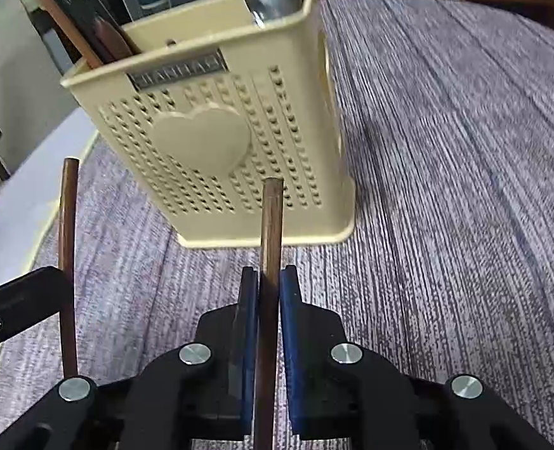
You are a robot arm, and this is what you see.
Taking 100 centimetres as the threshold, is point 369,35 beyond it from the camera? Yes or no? no
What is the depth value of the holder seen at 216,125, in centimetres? 18.9
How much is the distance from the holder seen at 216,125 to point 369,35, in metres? 0.343
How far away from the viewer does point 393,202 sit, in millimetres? 265
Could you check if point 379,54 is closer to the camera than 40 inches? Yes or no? yes
